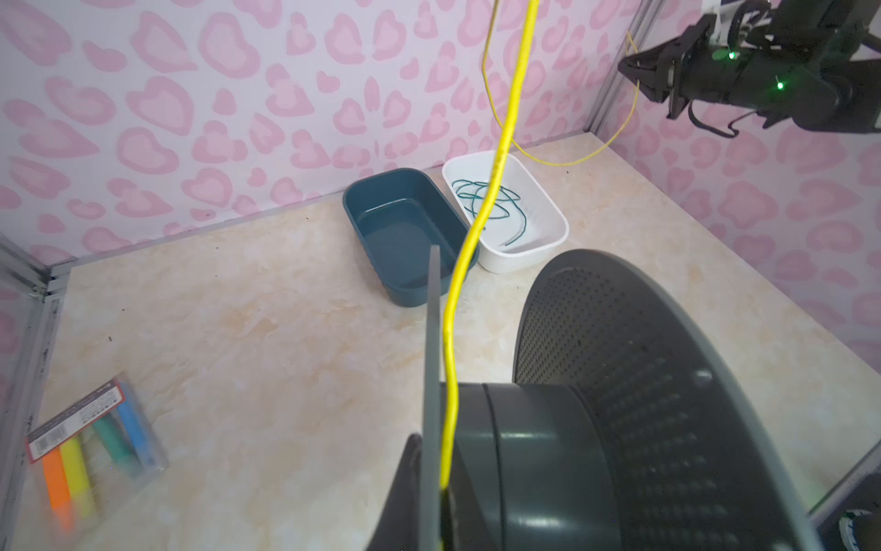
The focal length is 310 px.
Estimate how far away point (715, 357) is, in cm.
7.2
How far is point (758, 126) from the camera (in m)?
0.566
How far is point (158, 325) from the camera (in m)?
0.450
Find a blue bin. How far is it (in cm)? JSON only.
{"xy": [402, 215], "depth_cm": 59.4}
